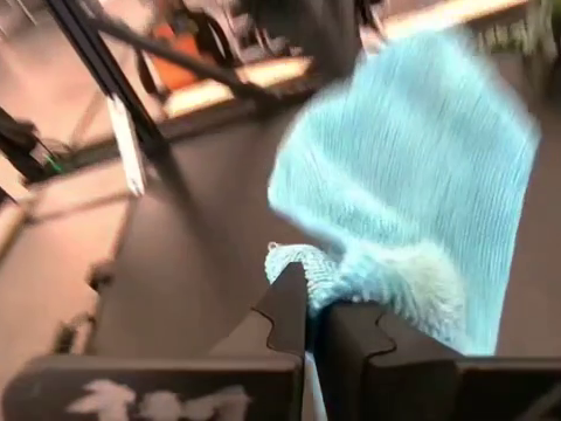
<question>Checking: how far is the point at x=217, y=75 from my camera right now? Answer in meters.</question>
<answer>0.588 m</answer>
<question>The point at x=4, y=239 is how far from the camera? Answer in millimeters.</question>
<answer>2140 mm</answer>
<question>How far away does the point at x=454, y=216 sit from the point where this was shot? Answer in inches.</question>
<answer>4.9 in</answer>
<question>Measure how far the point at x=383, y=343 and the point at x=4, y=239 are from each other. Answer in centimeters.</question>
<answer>264.9 cm</answer>
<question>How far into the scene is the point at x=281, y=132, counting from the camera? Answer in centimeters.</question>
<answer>57.5 cm</answer>
